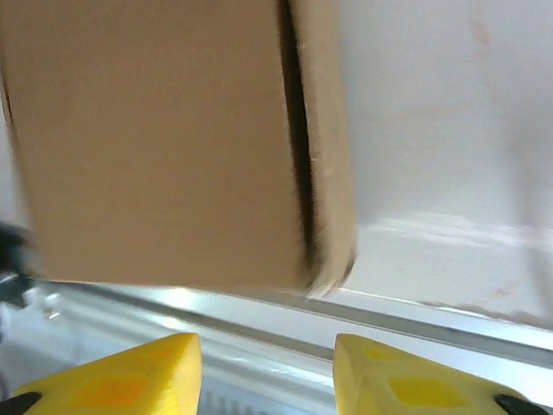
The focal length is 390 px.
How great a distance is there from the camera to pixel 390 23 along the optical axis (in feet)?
0.528

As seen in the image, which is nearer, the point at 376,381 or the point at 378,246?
the point at 376,381

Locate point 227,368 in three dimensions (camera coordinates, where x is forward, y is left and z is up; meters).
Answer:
(0.258, 0.033, -0.108)

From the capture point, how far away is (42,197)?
183 millimetres

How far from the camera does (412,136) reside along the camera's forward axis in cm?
17.0

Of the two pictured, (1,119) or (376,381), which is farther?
(1,119)

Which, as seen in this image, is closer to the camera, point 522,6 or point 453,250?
point 522,6

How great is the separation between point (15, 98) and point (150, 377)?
166mm

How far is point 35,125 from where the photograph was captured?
0.175 meters

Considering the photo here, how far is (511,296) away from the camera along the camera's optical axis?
17.2 centimetres

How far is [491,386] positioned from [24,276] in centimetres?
36.1

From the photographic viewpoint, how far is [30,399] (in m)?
0.061

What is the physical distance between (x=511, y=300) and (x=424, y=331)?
4.2 cm

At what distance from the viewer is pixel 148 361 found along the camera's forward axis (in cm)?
7.5

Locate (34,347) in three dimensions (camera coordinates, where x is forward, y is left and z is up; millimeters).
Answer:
(361, 232, -134)

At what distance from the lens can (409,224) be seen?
0.181 meters

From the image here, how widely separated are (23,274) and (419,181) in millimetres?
323
